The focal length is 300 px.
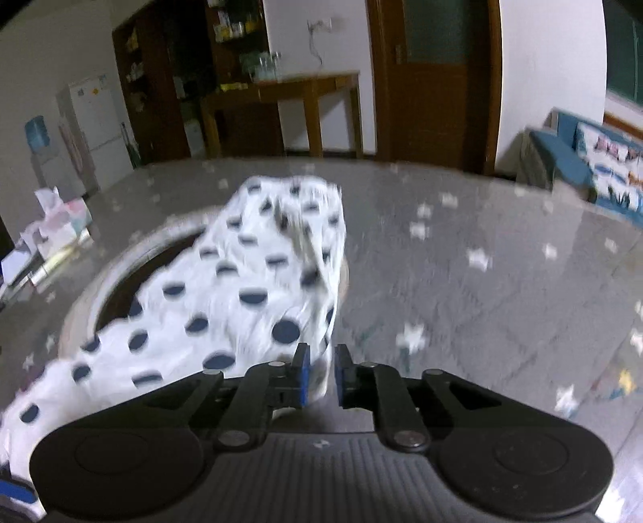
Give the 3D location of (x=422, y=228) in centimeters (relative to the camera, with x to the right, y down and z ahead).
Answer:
(11.2, -5.7, 31.7)

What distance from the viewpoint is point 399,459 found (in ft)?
0.161

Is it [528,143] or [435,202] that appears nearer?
[435,202]

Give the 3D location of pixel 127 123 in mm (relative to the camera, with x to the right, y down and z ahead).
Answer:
(-2404, -1939, 2752)

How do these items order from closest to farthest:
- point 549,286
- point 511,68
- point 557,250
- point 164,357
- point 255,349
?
point 255,349 < point 164,357 < point 549,286 < point 557,250 < point 511,68

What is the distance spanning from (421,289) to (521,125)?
198.3 centimetres

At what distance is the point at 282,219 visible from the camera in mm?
327

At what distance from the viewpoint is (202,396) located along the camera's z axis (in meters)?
0.073

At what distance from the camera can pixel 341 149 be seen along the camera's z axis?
7.172ft

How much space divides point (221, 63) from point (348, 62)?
4.202 ft

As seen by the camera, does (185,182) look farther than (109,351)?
Yes

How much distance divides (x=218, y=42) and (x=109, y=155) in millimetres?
1698

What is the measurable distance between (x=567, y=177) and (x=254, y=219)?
1.219m

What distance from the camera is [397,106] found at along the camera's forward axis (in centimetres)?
193.9

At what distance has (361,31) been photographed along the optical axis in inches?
58.46

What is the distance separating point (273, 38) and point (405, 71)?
1035mm

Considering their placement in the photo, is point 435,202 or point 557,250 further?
point 435,202

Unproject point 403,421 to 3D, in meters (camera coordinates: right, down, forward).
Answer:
(0.019, 0.032, 0.060)

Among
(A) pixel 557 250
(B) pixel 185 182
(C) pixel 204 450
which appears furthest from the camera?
(B) pixel 185 182

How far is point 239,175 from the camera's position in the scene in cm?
50.8

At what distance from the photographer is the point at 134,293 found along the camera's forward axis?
0.949ft

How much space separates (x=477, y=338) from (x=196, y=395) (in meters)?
0.200

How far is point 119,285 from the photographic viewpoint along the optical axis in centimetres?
30.4
